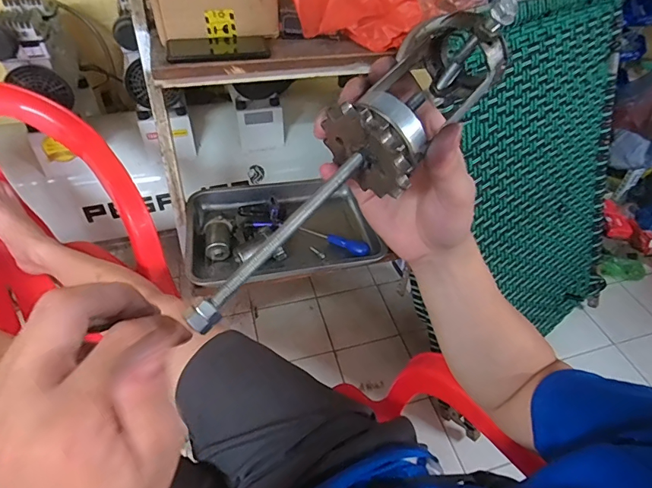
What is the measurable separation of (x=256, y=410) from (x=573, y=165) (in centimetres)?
86.7

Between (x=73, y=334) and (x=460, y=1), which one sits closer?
(x=73, y=334)

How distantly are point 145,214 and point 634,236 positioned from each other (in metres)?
1.486

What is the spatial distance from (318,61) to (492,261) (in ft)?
1.663

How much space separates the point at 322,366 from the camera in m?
1.159

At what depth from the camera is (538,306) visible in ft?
3.375

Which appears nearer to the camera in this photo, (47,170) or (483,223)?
(483,223)

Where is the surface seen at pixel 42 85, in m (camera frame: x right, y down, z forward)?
(-0.591, -0.332, 0.920)

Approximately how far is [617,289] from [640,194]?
0.539m

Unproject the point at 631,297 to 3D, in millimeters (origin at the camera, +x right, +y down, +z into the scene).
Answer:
(934, 163, 1272)

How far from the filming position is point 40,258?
0.826m

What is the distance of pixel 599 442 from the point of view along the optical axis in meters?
0.273

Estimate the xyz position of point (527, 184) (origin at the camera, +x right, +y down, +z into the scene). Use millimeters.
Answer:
(414, -122, 861)

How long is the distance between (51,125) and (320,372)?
2.695 ft

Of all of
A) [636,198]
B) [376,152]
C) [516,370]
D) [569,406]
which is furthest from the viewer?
[636,198]

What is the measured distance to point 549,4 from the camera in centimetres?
72.0

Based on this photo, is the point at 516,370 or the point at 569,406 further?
the point at 516,370

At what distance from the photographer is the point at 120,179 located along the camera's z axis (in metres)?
0.794

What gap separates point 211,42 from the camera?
72.5cm

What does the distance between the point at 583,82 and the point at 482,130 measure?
1.179 feet

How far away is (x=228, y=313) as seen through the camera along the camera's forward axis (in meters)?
1.280

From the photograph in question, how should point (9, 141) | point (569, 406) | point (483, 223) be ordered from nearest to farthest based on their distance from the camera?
1. point (569, 406)
2. point (483, 223)
3. point (9, 141)

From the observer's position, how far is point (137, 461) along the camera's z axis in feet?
0.570
